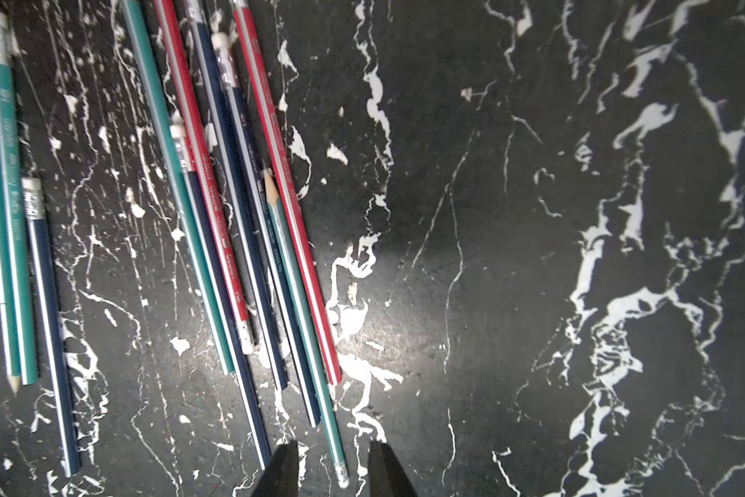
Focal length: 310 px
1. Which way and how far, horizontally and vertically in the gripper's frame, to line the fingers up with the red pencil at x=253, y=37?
3.6 centimetres to the left; 11.5 centimetres up
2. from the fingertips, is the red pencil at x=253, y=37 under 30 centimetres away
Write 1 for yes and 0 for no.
1
